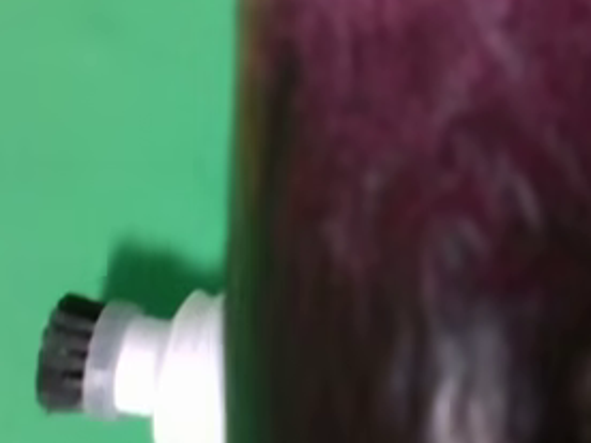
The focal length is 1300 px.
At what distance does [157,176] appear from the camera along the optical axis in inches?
12.05

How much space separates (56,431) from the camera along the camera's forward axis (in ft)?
1.029

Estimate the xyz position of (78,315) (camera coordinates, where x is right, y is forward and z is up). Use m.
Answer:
(-0.046, 0.282, -0.020)

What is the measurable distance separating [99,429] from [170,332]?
0.165 ft

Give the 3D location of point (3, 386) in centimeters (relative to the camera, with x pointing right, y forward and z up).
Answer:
(-6.8, 31.6, -3.9)

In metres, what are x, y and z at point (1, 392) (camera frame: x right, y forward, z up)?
(-0.069, 0.316, -0.041)

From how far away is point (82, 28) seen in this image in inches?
12.11

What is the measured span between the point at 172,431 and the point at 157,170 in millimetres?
64

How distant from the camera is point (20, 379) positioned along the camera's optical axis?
1.033 ft

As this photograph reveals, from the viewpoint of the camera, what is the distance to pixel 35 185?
31.2cm

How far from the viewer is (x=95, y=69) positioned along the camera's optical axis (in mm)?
308

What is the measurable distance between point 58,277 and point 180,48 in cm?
6.0

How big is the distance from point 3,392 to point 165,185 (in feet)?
0.207

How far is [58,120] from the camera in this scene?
310mm

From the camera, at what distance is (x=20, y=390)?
31.5 centimetres

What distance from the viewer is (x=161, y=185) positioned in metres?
0.306
